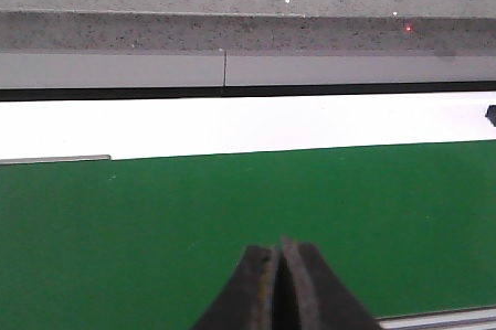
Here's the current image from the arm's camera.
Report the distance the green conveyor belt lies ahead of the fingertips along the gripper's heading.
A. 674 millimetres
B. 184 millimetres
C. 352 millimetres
B. 184 millimetres
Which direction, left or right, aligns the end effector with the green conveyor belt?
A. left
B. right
A. left
